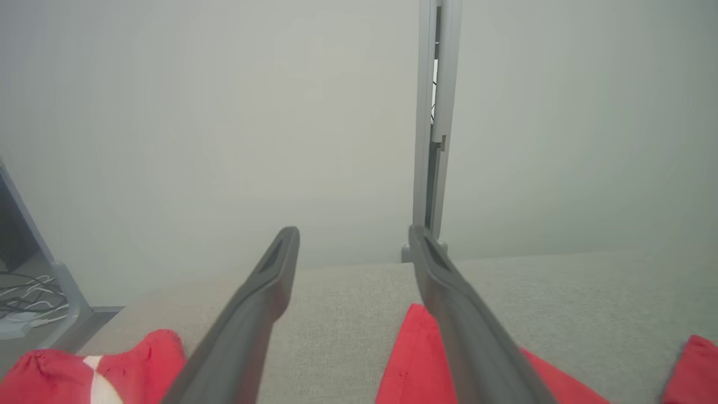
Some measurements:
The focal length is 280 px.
Of point (x=661, y=264) and point (x=595, y=381), the one sitting further away is point (x=661, y=264).
The distance between the lens and point (x=213, y=37) is 19.2 inches.
The real-world distance between point (x=572, y=110) and point (x=342, y=340) is approximately 24.9 inches.
The actual distance between point (x=595, y=381) and point (x=213, y=37) is close to 27.6 inches.
Point (x=342, y=340) lies at roughly 10.8 inches from the camera.
Given point (x=572, y=110) and point (x=93, y=265), the farther one from the lens is point (x=93, y=265).
